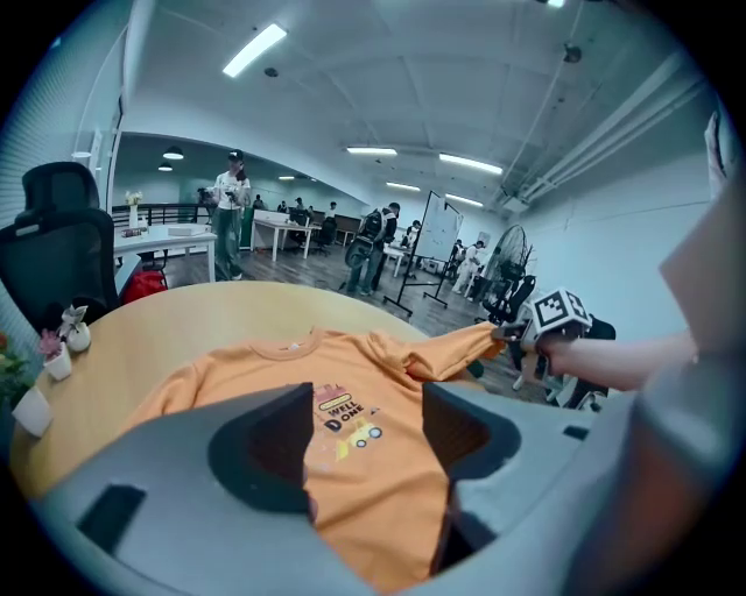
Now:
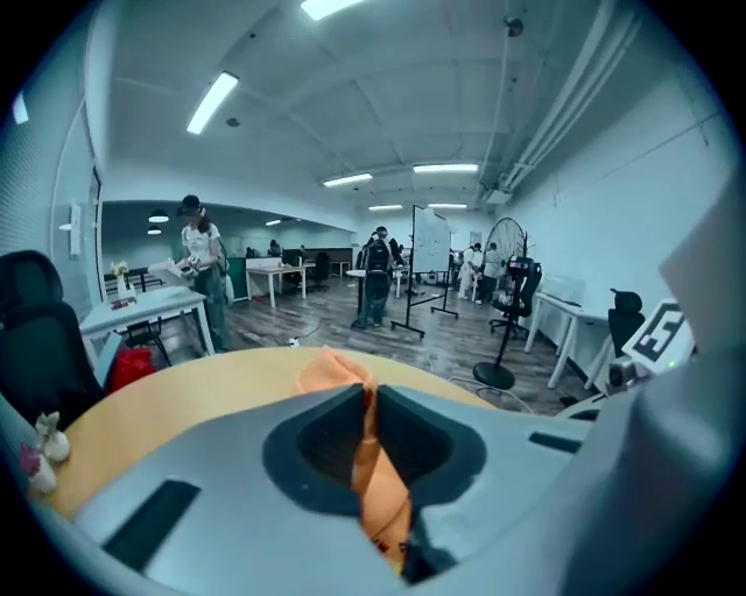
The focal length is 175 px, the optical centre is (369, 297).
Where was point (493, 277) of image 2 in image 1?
[489, 280]
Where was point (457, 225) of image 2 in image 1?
[469, 221]
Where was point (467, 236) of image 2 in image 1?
[476, 235]
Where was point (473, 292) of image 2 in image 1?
[467, 289]
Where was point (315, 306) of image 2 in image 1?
[314, 268]
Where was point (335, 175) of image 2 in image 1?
[360, 143]
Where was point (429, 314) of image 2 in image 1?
[421, 298]
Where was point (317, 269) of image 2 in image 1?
[322, 233]
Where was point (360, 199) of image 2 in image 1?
[380, 173]
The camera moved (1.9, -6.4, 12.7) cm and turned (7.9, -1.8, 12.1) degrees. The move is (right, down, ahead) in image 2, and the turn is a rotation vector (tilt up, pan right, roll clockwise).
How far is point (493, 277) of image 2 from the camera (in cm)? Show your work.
Match in image 1: (489, 280)
Lens distortion: too large to triangulate
Depth ~ 360.6 cm
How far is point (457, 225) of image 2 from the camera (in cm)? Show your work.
Match in image 1: (469, 221)
Lens distortion: too large to triangulate
Depth ~ 502.8 cm
